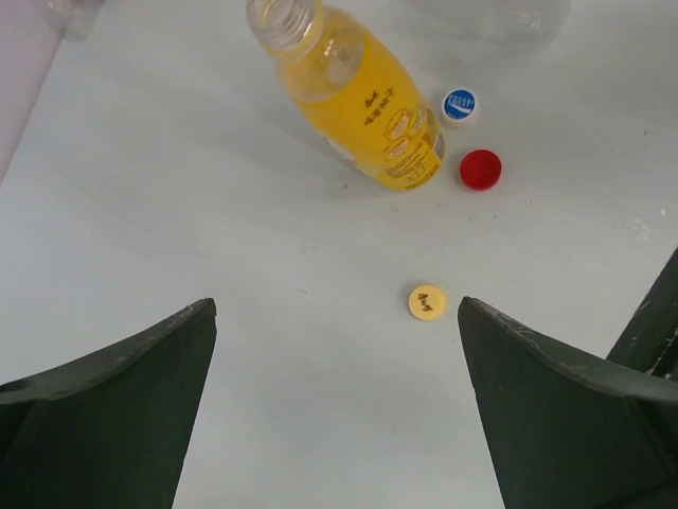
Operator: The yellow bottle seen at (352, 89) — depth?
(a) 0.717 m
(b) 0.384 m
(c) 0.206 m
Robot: c
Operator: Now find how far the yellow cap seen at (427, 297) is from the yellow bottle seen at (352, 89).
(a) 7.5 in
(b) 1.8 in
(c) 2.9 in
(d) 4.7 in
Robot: a
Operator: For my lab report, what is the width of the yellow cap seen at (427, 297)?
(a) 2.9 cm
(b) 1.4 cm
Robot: a
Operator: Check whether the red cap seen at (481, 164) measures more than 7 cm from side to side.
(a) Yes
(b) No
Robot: b
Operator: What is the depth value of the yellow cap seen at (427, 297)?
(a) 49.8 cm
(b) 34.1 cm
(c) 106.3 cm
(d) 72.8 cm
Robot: b
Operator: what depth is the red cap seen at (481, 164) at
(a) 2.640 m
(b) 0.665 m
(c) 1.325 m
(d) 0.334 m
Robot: d
